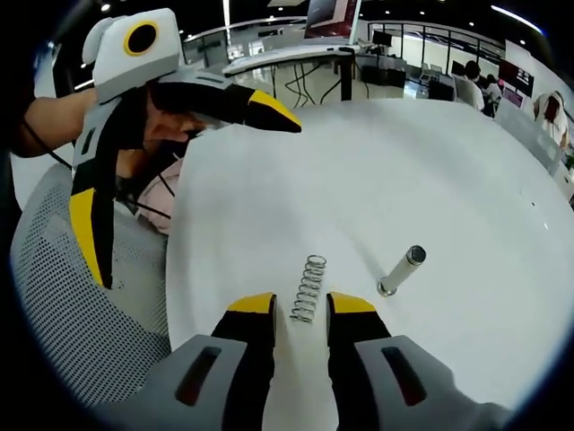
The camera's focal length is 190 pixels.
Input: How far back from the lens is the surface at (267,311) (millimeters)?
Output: around 84 mm
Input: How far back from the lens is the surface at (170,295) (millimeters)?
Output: around 138 mm
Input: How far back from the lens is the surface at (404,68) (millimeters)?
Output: around 3261 mm
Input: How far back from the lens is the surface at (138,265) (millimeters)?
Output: around 139 mm
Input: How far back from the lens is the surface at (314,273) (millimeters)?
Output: around 146 mm
